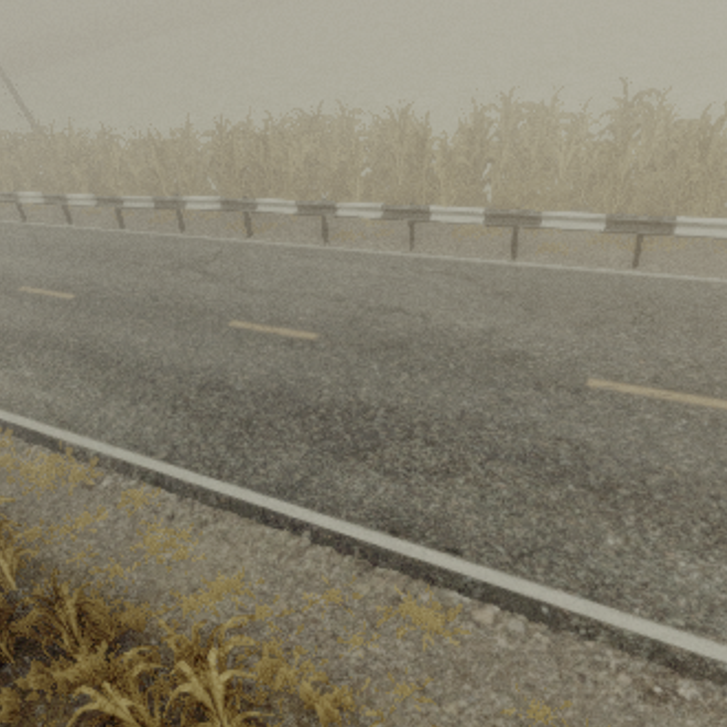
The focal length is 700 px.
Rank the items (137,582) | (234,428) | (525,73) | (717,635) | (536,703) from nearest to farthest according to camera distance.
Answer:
(536,703), (717,635), (137,582), (234,428), (525,73)

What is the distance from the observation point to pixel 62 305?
45.7 feet

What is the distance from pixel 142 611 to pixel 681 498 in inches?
231

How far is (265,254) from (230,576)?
8.99m

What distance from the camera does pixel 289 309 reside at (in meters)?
12.7

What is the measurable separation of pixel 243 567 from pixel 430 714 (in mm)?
2620

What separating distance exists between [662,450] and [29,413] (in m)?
8.87

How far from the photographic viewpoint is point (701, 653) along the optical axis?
6.43m

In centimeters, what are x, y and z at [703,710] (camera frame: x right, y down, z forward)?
(278, 291, 609)

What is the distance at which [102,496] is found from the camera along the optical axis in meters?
8.93

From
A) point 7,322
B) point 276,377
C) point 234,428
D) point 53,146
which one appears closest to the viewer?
point 234,428

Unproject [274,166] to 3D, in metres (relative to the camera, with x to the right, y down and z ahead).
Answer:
(-2.25, -4.56, 17.54)

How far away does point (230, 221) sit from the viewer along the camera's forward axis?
17964 mm

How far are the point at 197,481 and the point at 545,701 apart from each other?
483cm

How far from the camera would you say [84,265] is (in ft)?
51.6

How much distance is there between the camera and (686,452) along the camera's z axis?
28.3ft

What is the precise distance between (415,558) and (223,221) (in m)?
12.6

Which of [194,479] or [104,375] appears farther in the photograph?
[104,375]

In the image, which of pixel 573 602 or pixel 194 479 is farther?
pixel 194 479

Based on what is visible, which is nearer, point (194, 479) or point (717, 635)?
point (717, 635)
